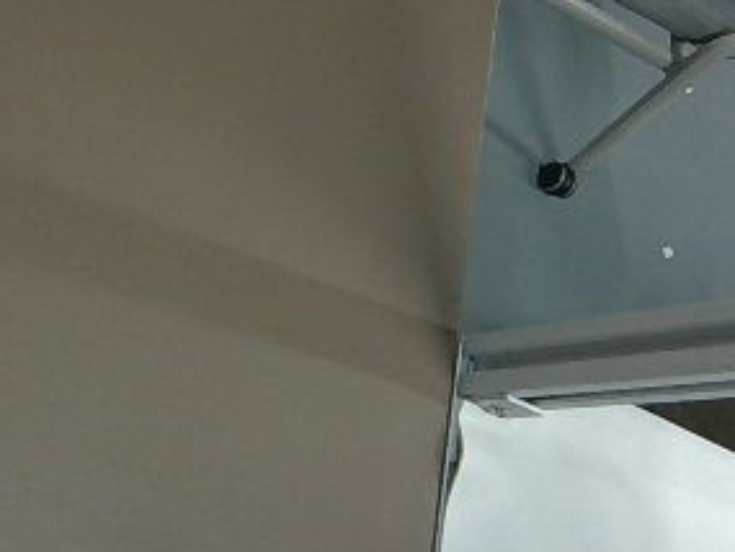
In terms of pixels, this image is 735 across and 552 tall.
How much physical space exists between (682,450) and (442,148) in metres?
0.225

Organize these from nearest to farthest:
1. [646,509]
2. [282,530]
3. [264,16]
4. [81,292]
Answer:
1. [81,292]
2. [282,530]
3. [264,16]
4. [646,509]

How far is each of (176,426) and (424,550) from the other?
137 millimetres

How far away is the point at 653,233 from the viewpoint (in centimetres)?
227.4

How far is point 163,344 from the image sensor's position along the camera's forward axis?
46.3 cm

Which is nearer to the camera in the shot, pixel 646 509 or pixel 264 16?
pixel 264 16

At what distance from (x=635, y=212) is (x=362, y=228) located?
69.92 inches

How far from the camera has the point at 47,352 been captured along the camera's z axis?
429 mm

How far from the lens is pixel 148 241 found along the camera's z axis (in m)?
0.465

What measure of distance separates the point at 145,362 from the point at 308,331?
0.083 meters

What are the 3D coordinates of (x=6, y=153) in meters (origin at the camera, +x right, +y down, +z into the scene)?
(-0.134, -0.045, 0.430)

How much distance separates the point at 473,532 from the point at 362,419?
0.268 feet

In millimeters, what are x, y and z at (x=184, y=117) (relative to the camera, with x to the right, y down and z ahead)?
(-76, -66, 488)

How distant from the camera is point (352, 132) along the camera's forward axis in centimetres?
55.1

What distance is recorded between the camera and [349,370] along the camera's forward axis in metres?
0.525

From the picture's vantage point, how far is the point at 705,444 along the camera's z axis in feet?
2.286

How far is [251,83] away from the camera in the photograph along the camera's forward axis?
0.515 m

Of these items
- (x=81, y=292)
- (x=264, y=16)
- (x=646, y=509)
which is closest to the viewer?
(x=81, y=292)

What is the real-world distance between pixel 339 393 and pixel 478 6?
23.2 cm

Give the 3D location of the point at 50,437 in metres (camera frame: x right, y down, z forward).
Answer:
(-0.113, 0.058, 0.424)

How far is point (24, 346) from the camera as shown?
0.423m

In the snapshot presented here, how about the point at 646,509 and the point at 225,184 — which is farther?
the point at 646,509

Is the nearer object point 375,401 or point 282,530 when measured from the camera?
point 282,530
